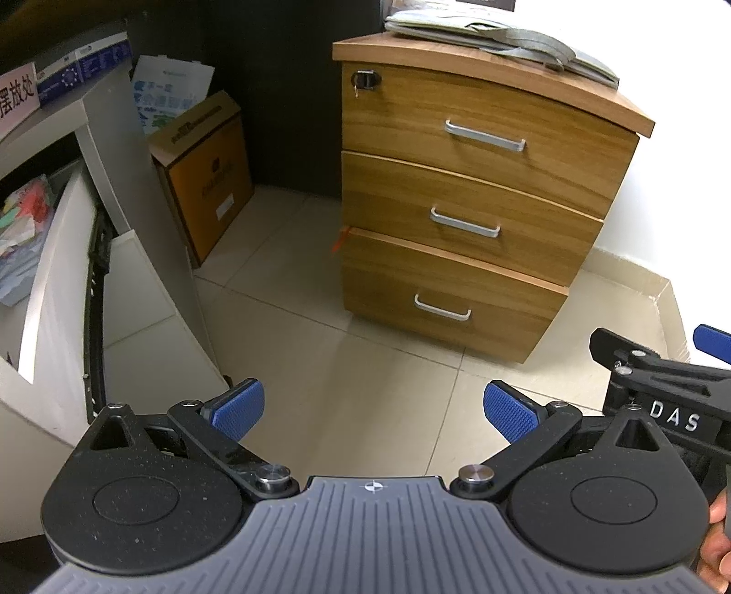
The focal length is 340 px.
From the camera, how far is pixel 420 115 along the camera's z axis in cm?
39.2

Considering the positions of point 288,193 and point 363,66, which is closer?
point 363,66

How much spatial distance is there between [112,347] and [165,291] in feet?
0.387

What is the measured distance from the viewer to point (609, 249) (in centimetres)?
85.9

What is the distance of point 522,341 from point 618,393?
0.539 metres

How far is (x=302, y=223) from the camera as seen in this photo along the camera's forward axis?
39.43 inches

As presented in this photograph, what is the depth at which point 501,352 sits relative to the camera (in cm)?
65.2

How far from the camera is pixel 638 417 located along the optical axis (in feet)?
0.248

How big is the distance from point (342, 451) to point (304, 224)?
2.204 ft

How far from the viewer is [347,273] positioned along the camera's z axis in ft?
2.098

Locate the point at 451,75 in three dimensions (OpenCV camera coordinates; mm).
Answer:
(90, -268, 338)

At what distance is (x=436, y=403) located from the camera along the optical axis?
66.0 centimetres

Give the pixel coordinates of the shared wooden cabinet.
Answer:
[475, 192]

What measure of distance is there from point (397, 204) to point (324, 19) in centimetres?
59.3

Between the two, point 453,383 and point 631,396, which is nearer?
point 631,396

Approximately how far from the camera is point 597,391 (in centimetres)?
67.2

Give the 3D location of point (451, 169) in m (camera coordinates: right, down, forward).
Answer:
(0.102, -0.179, 0.435)

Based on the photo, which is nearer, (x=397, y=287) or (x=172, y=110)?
(x=397, y=287)
